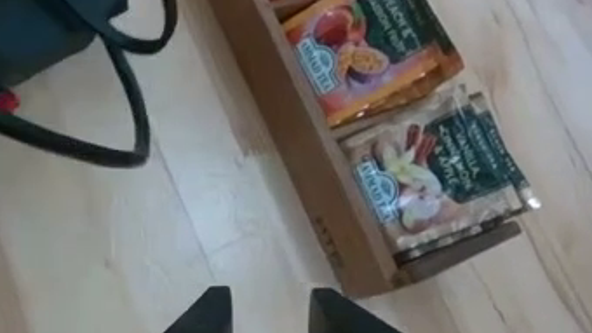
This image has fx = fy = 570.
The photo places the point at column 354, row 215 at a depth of 285 millimeters.
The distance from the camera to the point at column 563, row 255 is 382 millimeters.
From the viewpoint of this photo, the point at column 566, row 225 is 390 millimeters away.
